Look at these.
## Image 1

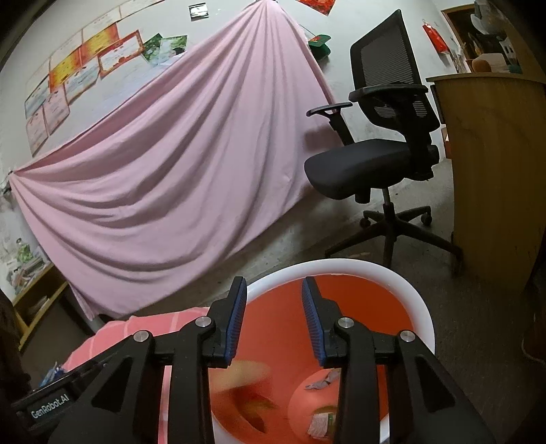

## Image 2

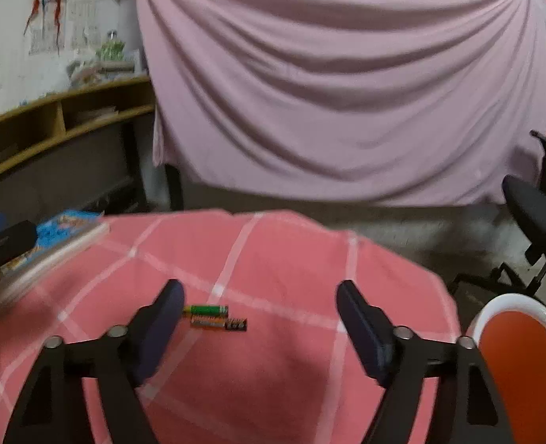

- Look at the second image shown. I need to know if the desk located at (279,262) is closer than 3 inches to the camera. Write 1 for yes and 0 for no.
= 0
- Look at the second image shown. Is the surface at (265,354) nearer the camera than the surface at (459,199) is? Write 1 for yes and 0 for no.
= 1
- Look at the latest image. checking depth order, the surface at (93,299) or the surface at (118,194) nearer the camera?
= surface at (93,299)
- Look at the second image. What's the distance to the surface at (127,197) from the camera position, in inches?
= 46.5
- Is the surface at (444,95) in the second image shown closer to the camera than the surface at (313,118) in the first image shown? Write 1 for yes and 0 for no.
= 1
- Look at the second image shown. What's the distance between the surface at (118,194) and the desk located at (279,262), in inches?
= 48.2
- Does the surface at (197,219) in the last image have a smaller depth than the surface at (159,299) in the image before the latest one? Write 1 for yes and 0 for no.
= 1
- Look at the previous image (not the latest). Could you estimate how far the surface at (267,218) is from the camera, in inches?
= 39.9
